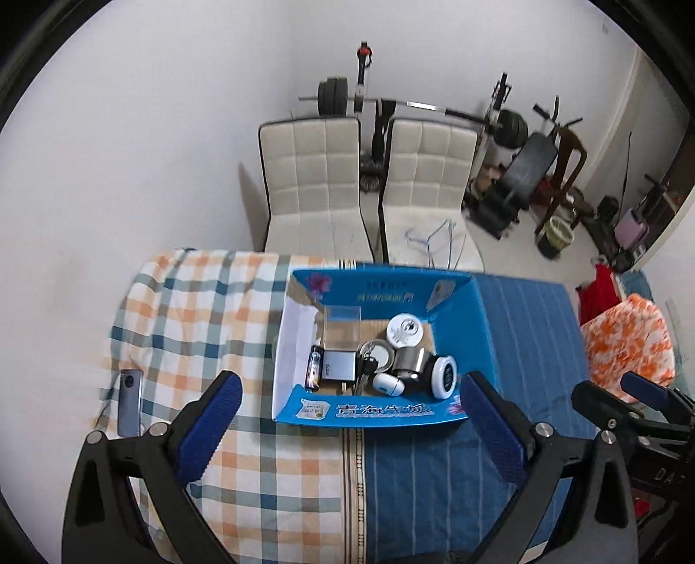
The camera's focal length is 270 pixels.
Operator: Across the image, toward the checked cloth at <195, 313>, which way does the white-rimmed black lid need to go? Left or right?
Options: left | right
Robot: left
Operator: The grey charger block at <340, 365> needs to end up where the blue cardboard box at <382, 411> is; how far left/right, up/down and forward/back should it go by the camera's axes?
Options: left 6.7cm, up 5.9cm, back 6.3cm | right 6.7cm, down 5.9cm, back 6.3cm | left 6.7cm, down 5.9cm, back 6.3cm | right 6.7cm, up 5.9cm, back 6.3cm
Robot: right 6.7cm, down 5.9cm, back 6.3cm
Operator: if the fingers only open to 10cm, is the grey charger block at <340, 365> too wide for them?
Options: No | Yes
Robot: No
Operator: If the robot picked up the white-rimmed black lid, would it need to carry it left or right to reach the dark tube?
Options: left | right
Robot: left
Operator: Which horizontal direction does the checked cloth at <195, 313> take toward the white round jar in this image, right or left?
Options: right | left
Robot: right
Operator: Given that the metal cylinder won't move, must the checked cloth at <195, 313> go left or right to reach it?
Options: right | left
Robot: right
